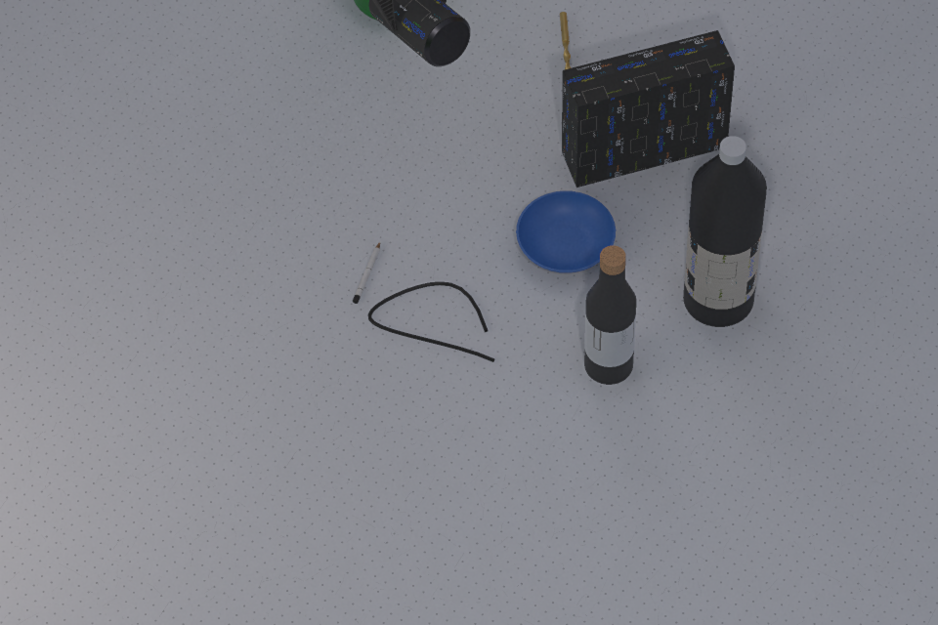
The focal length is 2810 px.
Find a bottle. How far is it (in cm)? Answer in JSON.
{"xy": [724, 236], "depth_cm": 330.7}
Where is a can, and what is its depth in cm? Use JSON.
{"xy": [429, 29], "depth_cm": 324.6}
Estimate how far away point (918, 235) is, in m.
3.537
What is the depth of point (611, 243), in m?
3.506
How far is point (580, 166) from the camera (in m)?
3.553
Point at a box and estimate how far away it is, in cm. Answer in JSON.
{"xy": [646, 107], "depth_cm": 349.4}
